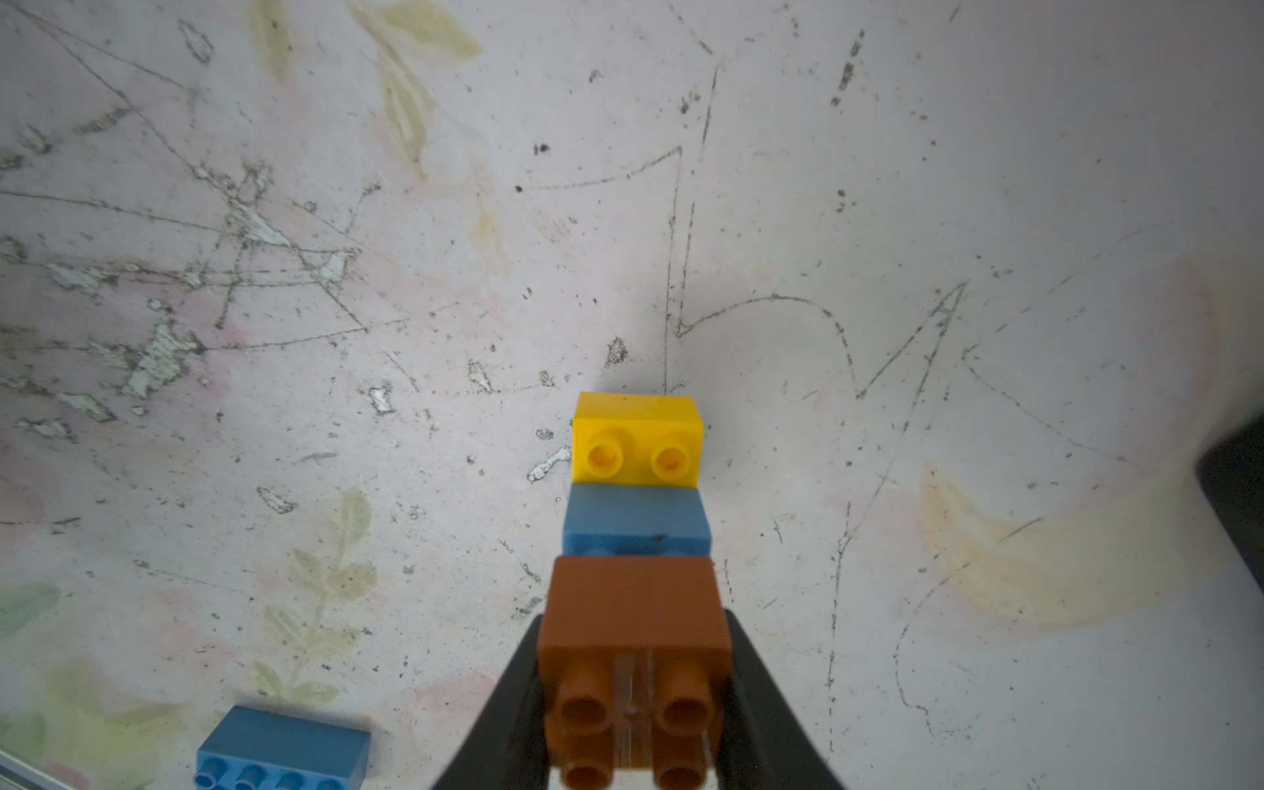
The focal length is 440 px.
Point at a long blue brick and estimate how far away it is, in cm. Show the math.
Position in the image: (621, 519)
Edge pixels: (565, 519), (706, 520)
Apparent size = √((706 - 565)² + (520 - 519)²) = 141 px
Real size ≈ 3.2 cm
Distance = focal length × real size / apparent size = 440 × 3.2 / 141 = 10.0 cm
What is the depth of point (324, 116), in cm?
13.7
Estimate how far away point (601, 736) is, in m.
0.08
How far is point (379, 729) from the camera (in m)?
0.21
